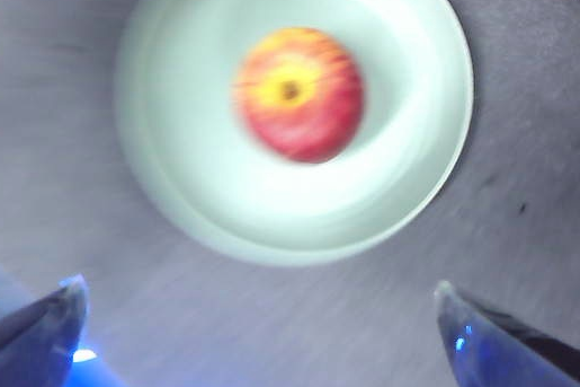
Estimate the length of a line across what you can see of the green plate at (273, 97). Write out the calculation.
Real size ≈ 21.5 cm
Edges: (116, 97), (472, 97)
Size in pixels = 472 - 116 = 356 px
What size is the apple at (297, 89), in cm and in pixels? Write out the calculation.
Real size ≈ 6.6 cm
Edges: (251, 51), (353, 136)
Size in pixels = √((353 - 251)² + (136 - 51)²) = 133 px
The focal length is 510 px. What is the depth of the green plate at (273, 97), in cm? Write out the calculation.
Distance from the camera = focal length · real size / size in pixels = 510 · 21.5 / 356 = 30.8 cm
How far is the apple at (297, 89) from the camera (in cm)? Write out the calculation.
Distance from the camera = focal length · real size / size in pixels = 510 · 6.6 / 133 = 25.3 cm
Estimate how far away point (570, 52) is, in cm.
30.0
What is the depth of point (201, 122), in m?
0.319
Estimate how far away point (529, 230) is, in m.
0.299
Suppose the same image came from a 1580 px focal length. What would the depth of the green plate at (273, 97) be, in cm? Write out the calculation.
Distance from the camera = focal length · real size / size in pixels = 1580 · 21.5 / 356 = 95.4 cm
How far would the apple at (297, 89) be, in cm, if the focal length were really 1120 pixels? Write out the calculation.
Distance from the camera = focal length · real size / size in pixels = 1120 · 6.6 / 133 = 55.6 cm
